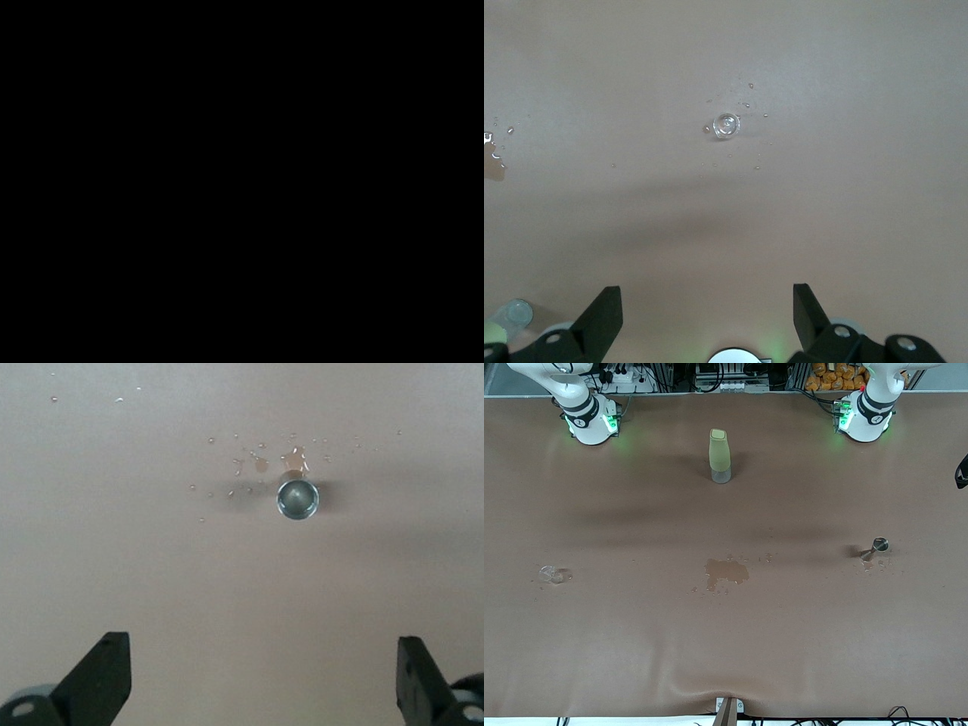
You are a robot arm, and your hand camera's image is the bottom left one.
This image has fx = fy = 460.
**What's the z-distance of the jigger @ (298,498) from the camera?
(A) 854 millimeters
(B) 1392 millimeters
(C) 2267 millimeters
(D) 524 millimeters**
D

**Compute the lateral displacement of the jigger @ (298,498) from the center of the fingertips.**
right 16 millimeters

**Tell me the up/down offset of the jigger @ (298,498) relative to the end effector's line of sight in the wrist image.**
up 17 millimeters

